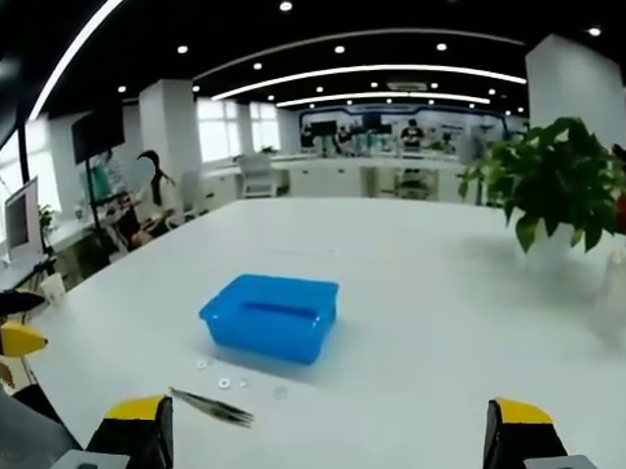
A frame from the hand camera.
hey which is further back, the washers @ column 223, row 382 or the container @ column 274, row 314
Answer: container
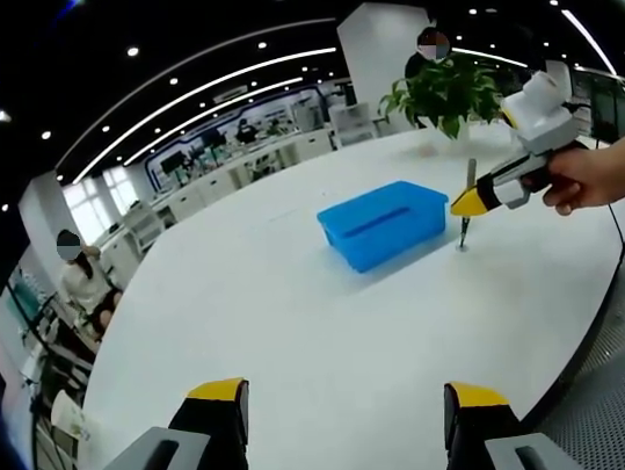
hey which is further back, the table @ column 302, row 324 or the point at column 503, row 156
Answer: point at column 503, row 156
